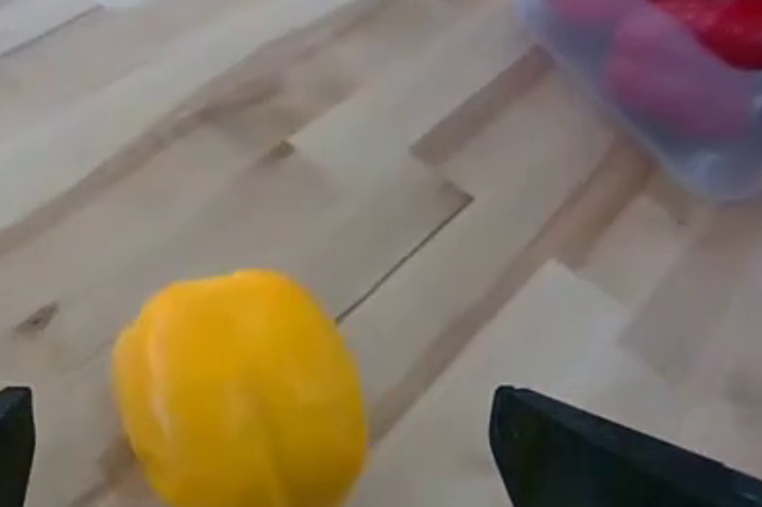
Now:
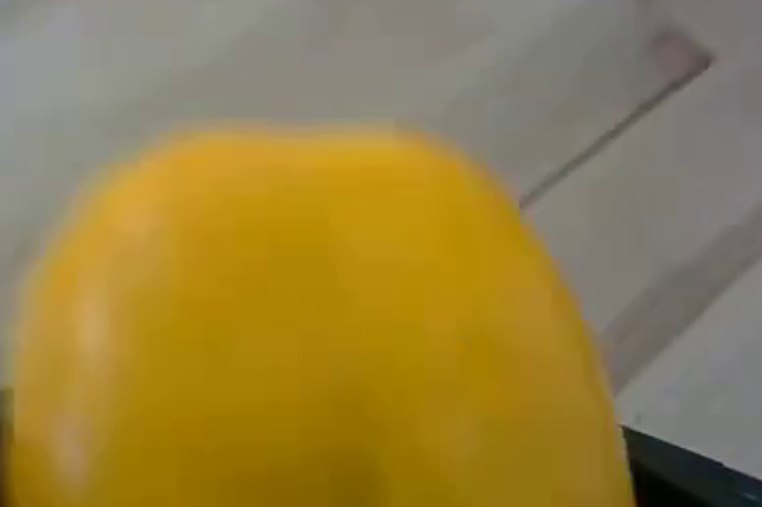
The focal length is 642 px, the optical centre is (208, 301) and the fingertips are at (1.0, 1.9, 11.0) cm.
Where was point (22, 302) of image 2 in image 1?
[114, 360]
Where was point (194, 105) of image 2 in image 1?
[187, 251]
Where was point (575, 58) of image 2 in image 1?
[394, 206]
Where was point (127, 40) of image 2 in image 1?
[146, 215]
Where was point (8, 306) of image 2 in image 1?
[100, 367]
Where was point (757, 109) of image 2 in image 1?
[497, 227]
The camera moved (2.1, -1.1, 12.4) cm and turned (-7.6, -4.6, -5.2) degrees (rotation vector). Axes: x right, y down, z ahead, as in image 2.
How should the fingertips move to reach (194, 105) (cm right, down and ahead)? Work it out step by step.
In image 1: (187, 251)
Lens distortion: small
With the camera's turn undone = (187, 251) rotated by (7.6, 4.6, 5.2) degrees = (247, 165)
Shift in y = 165 - 105 = 60 px
Pixels from centre = 165 - 301 = -136 px
Depth = (focal length × move down - pixels from centre × move ahead) / shift = (642 × (-1.1) - (-136) × 12.4) / 60 = (-706.2 - (-1686.4)) / 60 = 980.2 / 60 = 16.3 cm
Right of the camera = (x - centre x) × depth / focal length = (194 - 208) × 16.3 / 642 = -0.4 cm
Down from the camera = (y - centre y) × depth / focal length = (105 - 301) × 16.3 / 642 = -5.0 cm
Offset = (right, down, depth) - fingertips = (-0.4, -5.0, 16.3) - (1.0, 1.9, 11.0) = (-1.4, -6.9, 5.3) cm
Would the fingertips close on that exact spot? no
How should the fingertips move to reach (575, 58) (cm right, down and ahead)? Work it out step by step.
In image 1: (394, 206)
Lens distortion: small
With the camera's turn undone = (394, 206) rotated by (7.6, 4.6, 5.2) degrees = (470, 134)
Shift in x = 470 - 575 = -105 px
Pixels from centre = 470 - 208 = 262 px
Depth = (focal length × move right - pixels from centre × move ahead) / shift = (642 × 2.1 - 262 × 12.4) / (-105) = (1348.2 - 3248.8) / (-105) = -1900.6 / (-105) = 18.1 cm
Right of the camera ≈ 10.5 cm
Down from the camera ≈ -7.0 cm
Offset = (right, down, depth) - fingertips = (10.5, -7.0, 18.1) - (1.0, 1.9, 11.0) = (9.5, -8.9, 7.1) cm
Would the fingertips close on that exact spot? no
